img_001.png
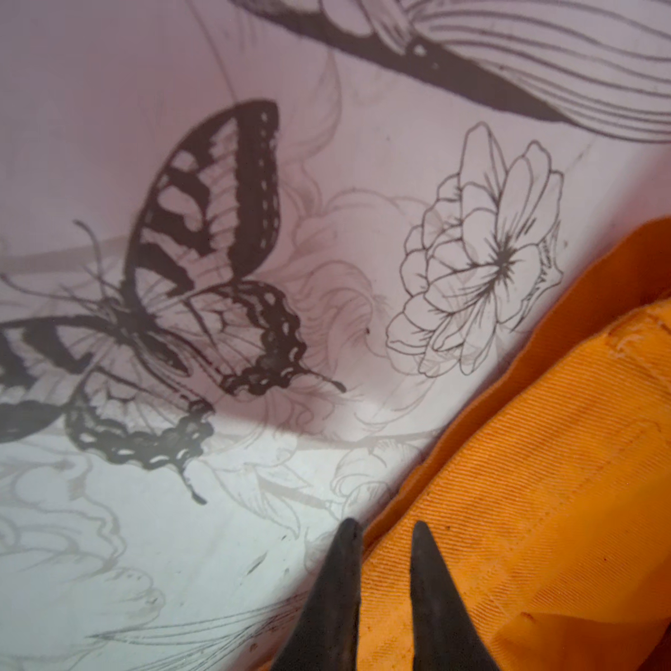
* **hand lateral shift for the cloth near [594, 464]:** 7.0 centimeters right
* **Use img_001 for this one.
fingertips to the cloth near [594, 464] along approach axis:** 3.2 centimeters
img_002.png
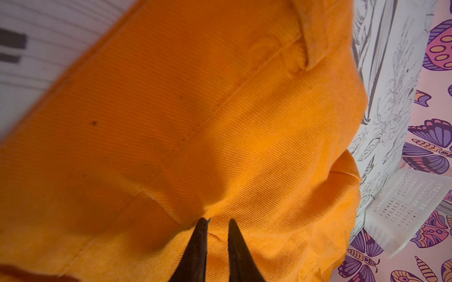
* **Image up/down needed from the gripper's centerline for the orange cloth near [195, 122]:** Up
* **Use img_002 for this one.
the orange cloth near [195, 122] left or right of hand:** Left
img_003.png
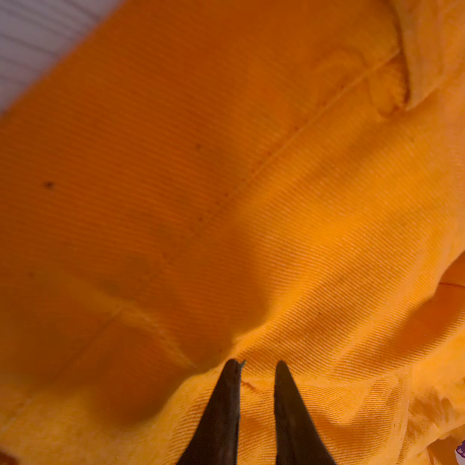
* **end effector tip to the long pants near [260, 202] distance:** 6.1 centimeters
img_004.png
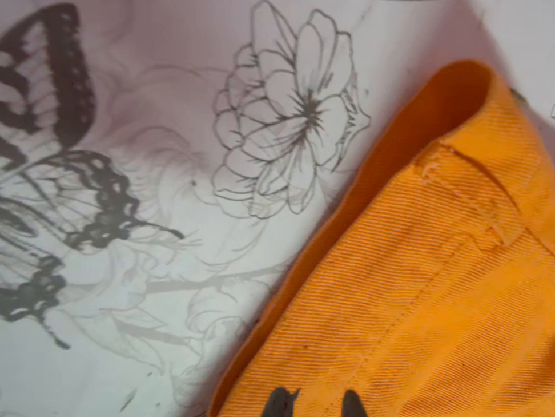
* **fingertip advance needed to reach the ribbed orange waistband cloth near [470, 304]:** 7.0 centimeters
